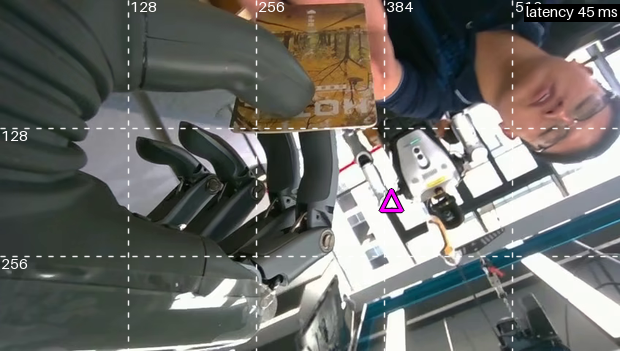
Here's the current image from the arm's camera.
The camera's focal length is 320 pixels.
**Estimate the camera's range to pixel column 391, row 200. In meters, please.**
Estimated at 1.78 m.

